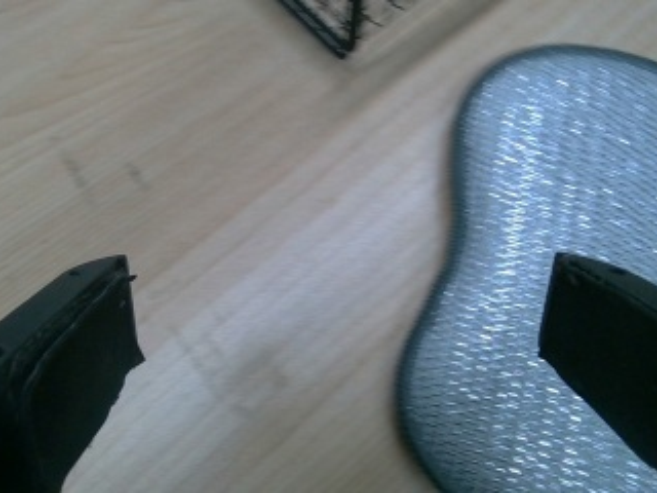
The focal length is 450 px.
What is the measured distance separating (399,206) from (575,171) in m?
0.067

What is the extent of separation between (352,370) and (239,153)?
0.097 metres

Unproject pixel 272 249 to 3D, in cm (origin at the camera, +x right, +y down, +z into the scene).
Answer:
(-2.2, 0.1, 17.1)

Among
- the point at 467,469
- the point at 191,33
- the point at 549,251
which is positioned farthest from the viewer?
the point at 191,33

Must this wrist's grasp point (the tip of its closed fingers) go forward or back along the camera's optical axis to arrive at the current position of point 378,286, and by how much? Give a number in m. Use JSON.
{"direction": "forward", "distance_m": 0.054}

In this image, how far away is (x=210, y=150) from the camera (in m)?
0.182

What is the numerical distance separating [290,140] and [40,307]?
133 millimetres

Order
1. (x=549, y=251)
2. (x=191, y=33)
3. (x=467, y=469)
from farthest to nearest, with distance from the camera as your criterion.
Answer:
(x=191, y=33), (x=549, y=251), (x=467, y=469)

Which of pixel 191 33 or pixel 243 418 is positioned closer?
pixel 243 418

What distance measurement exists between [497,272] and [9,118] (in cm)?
21.3

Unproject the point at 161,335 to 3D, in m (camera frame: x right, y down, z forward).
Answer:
(-0.063, 0.033, 0.162)

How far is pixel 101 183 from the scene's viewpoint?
177 millimetres

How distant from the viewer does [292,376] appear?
0.521 feet

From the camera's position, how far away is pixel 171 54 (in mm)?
195

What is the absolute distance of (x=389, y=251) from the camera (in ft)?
0.563

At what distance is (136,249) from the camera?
0.559ft

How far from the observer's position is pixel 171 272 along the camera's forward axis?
6.62 inches

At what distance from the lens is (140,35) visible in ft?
0.647

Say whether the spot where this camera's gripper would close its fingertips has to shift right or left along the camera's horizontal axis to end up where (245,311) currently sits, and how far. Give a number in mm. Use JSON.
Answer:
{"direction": "left", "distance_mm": 31}

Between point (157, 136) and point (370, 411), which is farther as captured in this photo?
point (157, 136)

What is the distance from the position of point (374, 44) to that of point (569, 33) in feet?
0.271

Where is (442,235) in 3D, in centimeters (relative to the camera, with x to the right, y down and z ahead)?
(4.3, -0.4, 17.4)

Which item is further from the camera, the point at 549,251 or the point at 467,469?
the point at 549,251

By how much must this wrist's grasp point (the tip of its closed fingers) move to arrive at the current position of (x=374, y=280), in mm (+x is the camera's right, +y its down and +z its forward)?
(17, 5, 55)

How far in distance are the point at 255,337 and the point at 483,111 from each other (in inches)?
5.00

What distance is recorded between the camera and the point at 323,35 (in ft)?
0.617

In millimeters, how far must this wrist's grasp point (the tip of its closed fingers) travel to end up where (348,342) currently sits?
56
